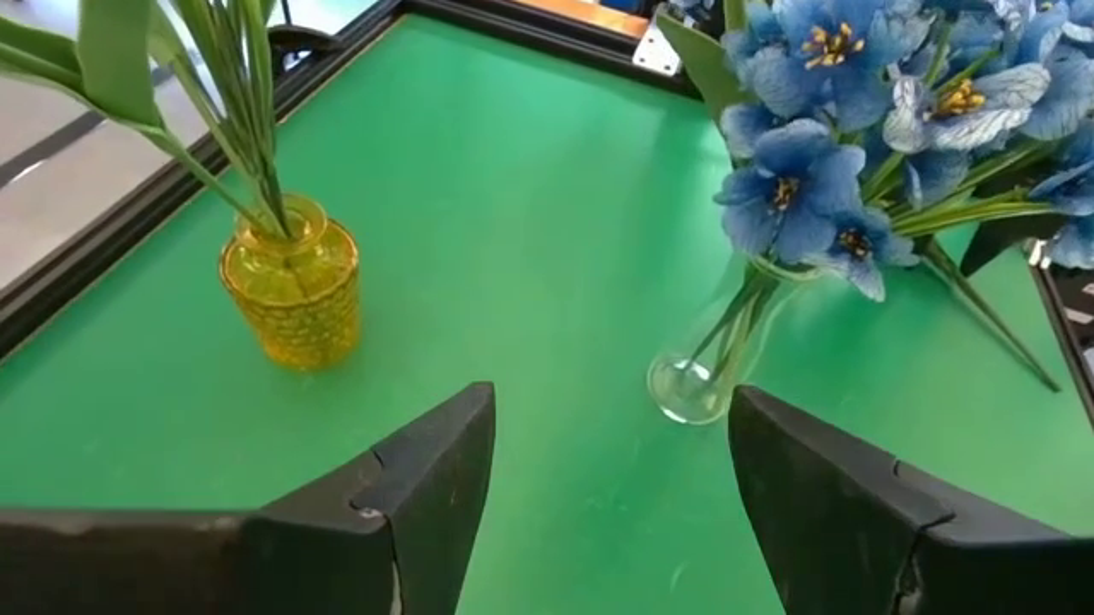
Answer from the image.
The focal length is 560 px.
Q1. Compared with the yellow vase, does the leaf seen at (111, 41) need the focus ring turned more toward minimum focus?
A1. Yes.

Q2. In pixel coordinates where y counts downward from the top row, which of the leaf or the yellow vase has the smaller y value?
A2. The leaf.

Q3. Turn the image upside down: which of the leaf or the yellow vase would now appear lower?
A3. The leaf.

Q4. If the left and right halves of the photo were swapped, would the yellow vase end up in the right half?
A4. Yes.

Q5. With only the camera's flash as light, would the leaf receive less flash light than the yellow vase?
A5. No.

